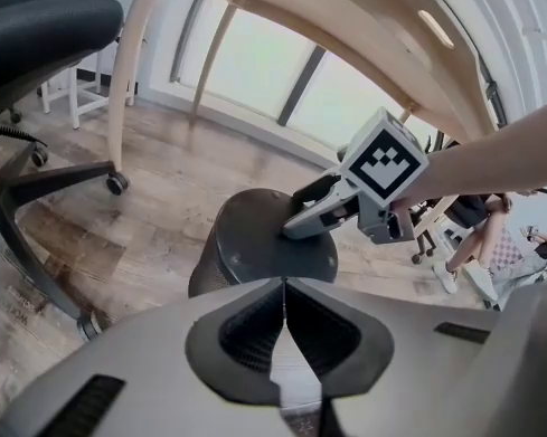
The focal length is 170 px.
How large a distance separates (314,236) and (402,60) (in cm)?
74.8

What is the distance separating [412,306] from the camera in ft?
0.18

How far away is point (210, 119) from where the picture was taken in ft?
3.03

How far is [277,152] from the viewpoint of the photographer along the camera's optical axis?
3.357 feet

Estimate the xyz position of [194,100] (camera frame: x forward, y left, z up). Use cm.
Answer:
(79.1, 47.4, 67.1)

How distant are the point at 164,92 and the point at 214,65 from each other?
42.7 centimetres

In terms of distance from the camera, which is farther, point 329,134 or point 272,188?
point 329,134

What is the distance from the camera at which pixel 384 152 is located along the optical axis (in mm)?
128

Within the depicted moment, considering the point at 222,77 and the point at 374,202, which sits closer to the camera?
the point at 374,202

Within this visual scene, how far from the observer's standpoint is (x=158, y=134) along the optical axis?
2.147 ft

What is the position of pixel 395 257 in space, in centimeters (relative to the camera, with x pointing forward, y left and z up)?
(82.9, -68.6, -24.1)

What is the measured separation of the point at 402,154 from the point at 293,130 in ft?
4.23

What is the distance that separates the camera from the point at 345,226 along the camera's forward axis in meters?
0.81

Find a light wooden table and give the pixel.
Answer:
[354,10]

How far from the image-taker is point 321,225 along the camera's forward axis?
0.20 meters

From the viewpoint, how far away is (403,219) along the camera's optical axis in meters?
0.20

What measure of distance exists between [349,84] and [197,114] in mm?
1109

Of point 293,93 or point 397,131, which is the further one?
point 293,93
